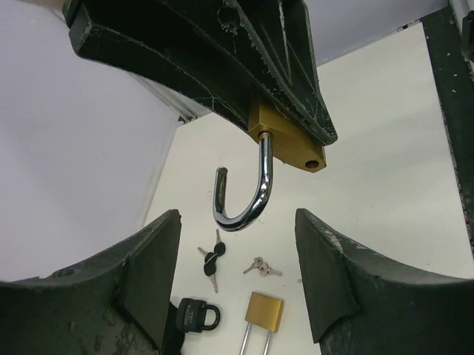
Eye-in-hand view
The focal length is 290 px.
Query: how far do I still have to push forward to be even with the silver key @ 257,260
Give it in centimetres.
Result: roughly 12.6 centimetres
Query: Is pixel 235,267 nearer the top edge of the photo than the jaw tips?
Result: no
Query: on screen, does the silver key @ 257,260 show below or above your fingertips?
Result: below
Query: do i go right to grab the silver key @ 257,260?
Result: yes
